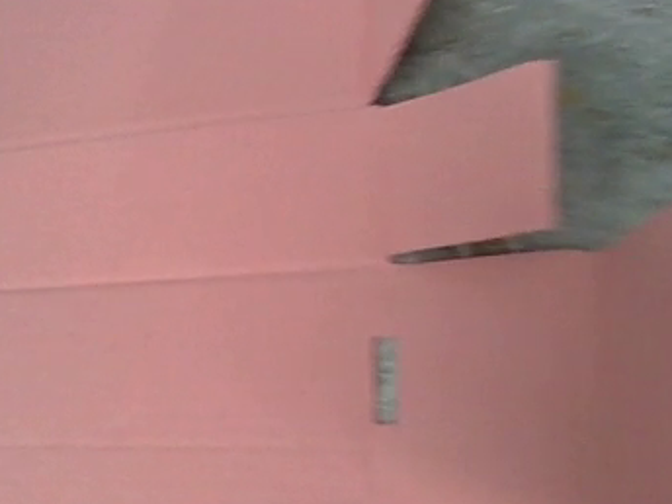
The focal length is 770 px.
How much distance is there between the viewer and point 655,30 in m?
0.18

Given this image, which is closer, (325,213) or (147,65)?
(325,213)

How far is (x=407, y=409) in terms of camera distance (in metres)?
0.17

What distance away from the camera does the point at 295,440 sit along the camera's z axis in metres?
0.18

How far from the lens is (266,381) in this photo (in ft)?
0.60

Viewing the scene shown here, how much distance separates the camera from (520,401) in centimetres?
16.7

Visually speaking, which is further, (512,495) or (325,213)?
(325,213)

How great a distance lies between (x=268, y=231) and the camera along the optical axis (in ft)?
0.64

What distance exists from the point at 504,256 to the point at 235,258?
6.7 cm

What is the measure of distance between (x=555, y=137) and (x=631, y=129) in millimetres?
17

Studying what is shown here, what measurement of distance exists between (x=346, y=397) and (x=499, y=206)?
5.7cm

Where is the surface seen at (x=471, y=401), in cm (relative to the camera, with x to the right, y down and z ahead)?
(3.0, 3.4, 17.0)

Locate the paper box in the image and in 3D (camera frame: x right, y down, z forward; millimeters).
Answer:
(124, 385), at (-55, 35, 194)

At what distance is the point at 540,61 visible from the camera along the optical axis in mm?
176

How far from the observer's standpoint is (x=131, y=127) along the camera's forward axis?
0.705 feet

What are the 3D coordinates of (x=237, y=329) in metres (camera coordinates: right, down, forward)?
(-0.025, 0.019, 0.190)

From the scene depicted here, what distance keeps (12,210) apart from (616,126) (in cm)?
16.4
